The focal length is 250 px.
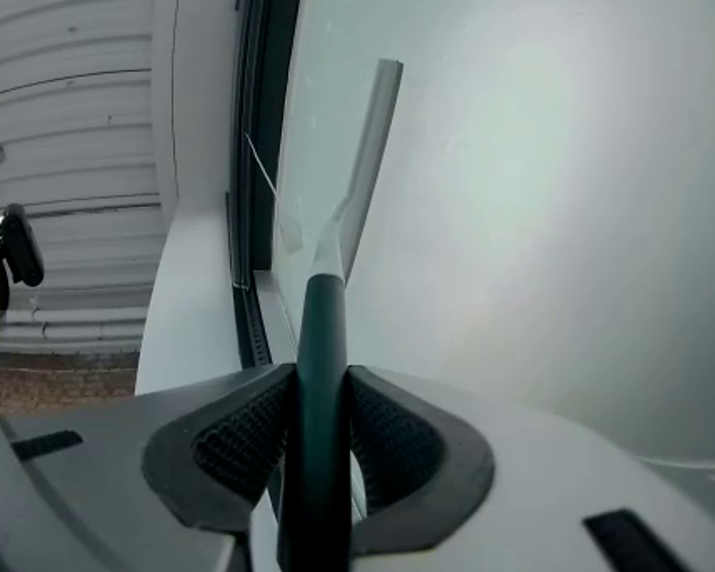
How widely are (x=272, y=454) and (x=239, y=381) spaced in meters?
0.032

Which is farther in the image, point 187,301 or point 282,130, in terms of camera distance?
point 187,301

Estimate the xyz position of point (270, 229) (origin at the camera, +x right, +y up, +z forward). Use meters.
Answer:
(-0.218, 0.141, 0.598)

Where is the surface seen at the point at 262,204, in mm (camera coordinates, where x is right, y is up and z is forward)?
(-221, 189, 540)

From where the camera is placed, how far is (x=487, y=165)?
0.119m

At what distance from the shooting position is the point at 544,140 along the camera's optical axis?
0.091m

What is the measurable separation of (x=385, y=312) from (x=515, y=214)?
0.453ft

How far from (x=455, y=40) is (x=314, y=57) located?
281 mm

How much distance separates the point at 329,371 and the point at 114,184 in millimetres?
1778

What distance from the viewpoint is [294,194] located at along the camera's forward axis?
42.7 cm

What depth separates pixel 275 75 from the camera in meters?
0.368

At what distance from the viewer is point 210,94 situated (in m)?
0.810

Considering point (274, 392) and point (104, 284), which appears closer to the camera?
point (274, 392)

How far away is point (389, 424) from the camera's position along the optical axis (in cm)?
8.2

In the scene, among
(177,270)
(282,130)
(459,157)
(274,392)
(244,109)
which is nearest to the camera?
(274,392)

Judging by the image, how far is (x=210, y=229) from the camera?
92.4cm

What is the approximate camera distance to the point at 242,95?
34.4cm

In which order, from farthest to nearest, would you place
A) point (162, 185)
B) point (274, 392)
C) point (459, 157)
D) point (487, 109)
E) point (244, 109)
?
point (162, 185)
point (244, 109)
point (459, 157)
point (487, 109)
point (274, 392)

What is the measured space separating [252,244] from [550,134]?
62.1cm

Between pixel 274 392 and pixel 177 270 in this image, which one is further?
pixel 177 270

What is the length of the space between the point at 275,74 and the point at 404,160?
410mm

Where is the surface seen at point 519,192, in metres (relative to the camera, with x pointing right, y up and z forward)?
(0.080, 0.042, 0.108)

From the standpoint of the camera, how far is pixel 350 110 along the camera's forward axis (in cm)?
22.4
